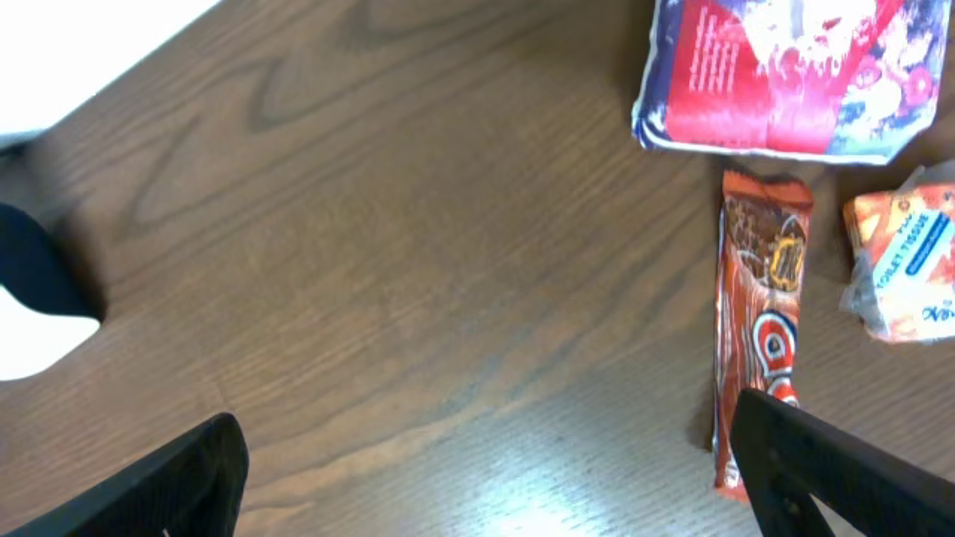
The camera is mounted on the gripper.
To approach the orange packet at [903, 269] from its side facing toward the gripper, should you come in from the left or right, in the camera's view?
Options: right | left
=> left
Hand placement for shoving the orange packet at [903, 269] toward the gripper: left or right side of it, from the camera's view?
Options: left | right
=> right
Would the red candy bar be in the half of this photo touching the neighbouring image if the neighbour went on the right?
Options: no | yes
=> yes
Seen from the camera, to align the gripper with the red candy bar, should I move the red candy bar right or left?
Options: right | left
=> left
